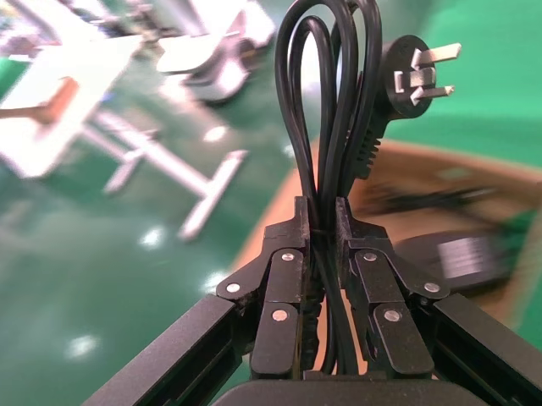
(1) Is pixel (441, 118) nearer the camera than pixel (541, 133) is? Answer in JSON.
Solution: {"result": false}
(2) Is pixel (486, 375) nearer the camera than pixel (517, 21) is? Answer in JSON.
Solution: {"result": true}
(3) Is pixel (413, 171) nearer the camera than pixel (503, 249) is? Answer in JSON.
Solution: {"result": false}
